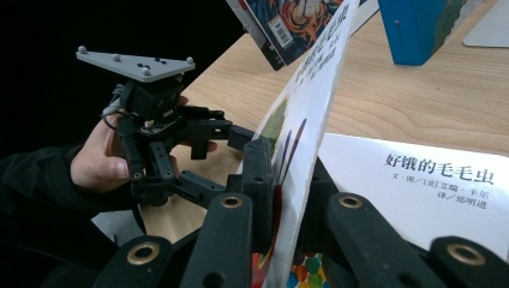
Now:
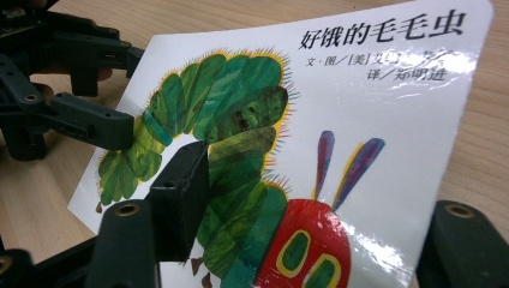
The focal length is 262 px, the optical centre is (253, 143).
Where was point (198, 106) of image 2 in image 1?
hidden
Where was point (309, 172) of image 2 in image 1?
hidden
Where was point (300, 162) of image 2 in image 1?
hidden
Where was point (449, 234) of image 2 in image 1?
on the gripper
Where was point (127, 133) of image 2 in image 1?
hidden
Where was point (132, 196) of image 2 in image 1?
hidden
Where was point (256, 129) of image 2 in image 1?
hidden
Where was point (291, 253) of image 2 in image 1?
out of view
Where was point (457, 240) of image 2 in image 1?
on the gripper
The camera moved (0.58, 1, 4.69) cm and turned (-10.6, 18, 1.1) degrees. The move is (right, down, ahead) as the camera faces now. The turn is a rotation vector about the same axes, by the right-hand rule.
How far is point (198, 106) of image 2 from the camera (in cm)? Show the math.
Same point in image 1: hidden, so can't triangulate
Depth by eye ≈ 12.3 cm
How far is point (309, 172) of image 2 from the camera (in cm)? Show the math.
Same point in image 1: hidden, so can't triangulate
Depth by eye ≈ 7.8 cm
